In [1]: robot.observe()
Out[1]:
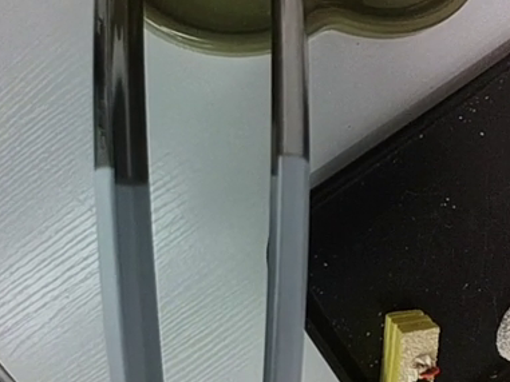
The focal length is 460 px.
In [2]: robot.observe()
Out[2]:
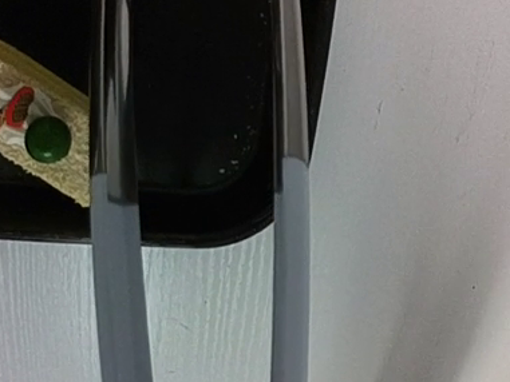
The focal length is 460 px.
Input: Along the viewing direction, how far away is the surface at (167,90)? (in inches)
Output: 6.8
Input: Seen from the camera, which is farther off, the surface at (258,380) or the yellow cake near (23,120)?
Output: surface at (258,380)
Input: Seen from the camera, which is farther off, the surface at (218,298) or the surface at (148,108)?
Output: surface at (218,298)
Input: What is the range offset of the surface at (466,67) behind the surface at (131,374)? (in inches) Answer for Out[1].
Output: 8.6
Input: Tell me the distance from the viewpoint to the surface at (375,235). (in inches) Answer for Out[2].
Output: 8.7
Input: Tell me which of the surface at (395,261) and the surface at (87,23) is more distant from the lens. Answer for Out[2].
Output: surface at (395,261)
